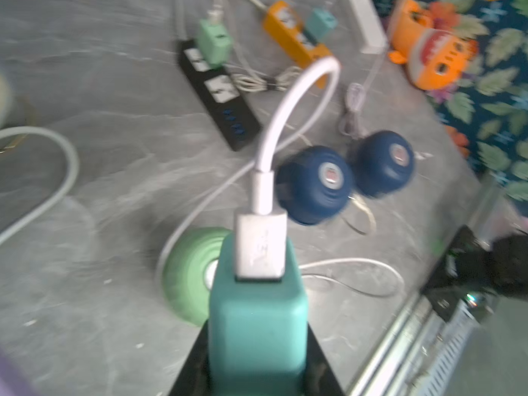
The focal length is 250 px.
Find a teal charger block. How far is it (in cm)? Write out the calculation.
Location: (258, 313)
Edge pixels: (208, 322), (306, 323)
Apparent size = sqrt((306 - 208)^2 + (323 - 322)^2) = 98 px
Actual size ≈ 2.5 cm
Distance = focal length * actual size / apparent size = 250 * 2.5 / 98 = 6.4 cm
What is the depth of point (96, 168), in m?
0.302
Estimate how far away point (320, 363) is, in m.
0.070
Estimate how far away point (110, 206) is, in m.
0.297
